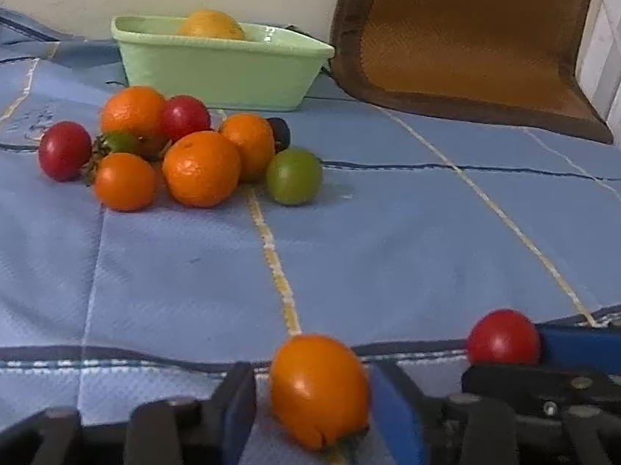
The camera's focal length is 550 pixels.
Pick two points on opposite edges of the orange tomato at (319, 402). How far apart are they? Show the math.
Actual size: about 3.2 cm
Opposite edges: (319, 335), (319, 449)
Size in the image = 449 - 335 = 114 px
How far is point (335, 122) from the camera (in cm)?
42.2
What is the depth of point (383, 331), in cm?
21.1
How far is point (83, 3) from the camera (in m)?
0.468
